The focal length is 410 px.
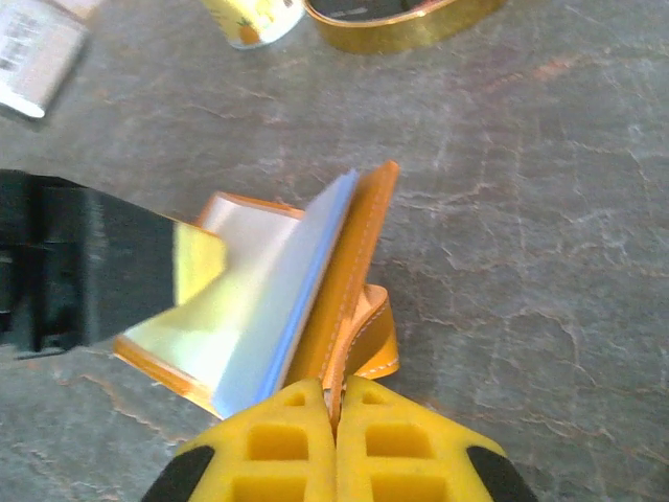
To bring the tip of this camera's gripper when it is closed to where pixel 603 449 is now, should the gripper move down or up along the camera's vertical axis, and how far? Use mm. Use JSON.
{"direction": "down", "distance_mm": 26}

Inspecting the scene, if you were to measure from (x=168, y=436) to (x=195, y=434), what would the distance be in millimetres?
15

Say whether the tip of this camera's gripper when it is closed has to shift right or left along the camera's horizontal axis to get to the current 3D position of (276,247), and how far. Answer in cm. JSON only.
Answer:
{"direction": "left", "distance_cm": 3.1}

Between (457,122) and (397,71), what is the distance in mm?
58

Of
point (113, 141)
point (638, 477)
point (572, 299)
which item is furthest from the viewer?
point (113, 141)

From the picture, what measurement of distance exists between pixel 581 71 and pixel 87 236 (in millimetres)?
224

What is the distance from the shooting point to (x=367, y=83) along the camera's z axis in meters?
0.242

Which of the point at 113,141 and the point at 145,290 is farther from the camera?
the point at 113,141

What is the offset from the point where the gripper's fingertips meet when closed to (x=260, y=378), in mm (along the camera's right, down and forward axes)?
(-23, 2, 23)

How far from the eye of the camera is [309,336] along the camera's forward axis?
0.370 feet

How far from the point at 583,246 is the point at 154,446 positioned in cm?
19.9

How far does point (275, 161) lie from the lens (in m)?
0.240

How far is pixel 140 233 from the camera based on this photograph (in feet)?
0.529

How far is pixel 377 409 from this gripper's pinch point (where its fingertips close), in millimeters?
20

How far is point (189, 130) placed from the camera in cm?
29.2

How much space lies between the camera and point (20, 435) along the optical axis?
21.7cm

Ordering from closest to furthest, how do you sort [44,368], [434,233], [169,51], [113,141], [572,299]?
[572,299] < [434,233] < [44,368] < [113,141] < [169,51]

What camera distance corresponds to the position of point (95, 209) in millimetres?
152

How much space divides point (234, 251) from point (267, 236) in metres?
0.020

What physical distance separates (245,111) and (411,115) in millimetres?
120

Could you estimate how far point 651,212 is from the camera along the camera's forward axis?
148mm

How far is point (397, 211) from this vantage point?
191mm

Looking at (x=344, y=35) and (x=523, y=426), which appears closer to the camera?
(x=523, y=426)

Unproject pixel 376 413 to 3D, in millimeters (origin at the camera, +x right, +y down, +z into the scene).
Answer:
(7, 30, 74)

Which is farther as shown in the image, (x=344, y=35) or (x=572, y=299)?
(x=344, y=35)

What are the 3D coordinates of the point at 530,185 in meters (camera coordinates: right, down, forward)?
(0.081, -0.026, 0.172)

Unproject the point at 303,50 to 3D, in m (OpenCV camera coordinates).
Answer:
(-0.024, -0.137, 0.283)
